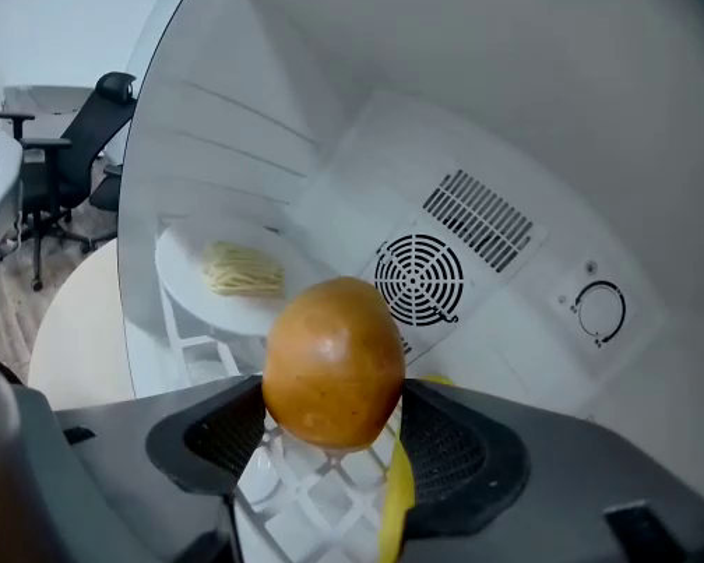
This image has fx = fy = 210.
estimated depth of the orange @ (331,362) = 7 centimeters
depth of the fan vent @ (416,278) = 18 centimeters
point (428,227) distance from lens = 18 centimeters
camera-to-point (282,161) distance = 20 centimeters
farther from camera (point (289,366) vs point (277,310)) = point (277,310)
